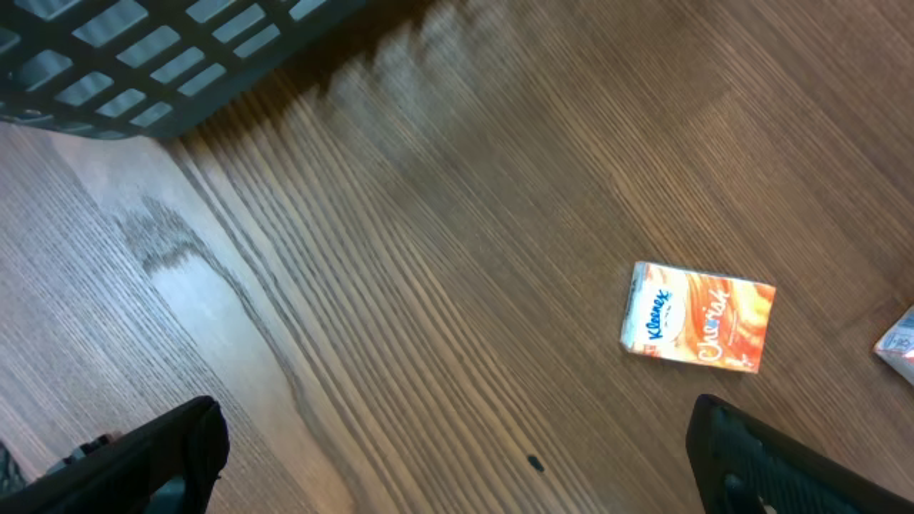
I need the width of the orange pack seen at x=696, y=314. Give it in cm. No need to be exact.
5
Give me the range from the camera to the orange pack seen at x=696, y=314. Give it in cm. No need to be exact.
26
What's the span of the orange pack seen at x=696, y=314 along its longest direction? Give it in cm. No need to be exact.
7
